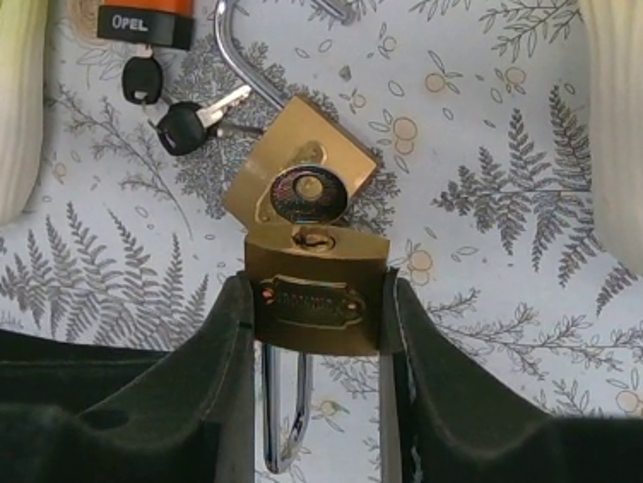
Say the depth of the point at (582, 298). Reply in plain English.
It's roughly 11.1 inches from the lens.
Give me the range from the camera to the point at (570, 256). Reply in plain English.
The depth is 11.0 inches.
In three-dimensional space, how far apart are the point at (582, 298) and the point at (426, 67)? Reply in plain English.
4.6 inches
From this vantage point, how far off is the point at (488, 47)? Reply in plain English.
Maybe 10.8 inches.
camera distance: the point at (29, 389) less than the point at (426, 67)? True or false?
True.
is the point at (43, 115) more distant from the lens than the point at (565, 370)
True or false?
True.
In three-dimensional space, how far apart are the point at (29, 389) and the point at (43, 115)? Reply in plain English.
Straight line: 9.5 inches.
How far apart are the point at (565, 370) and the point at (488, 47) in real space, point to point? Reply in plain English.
Estimated: 5.6 inches.
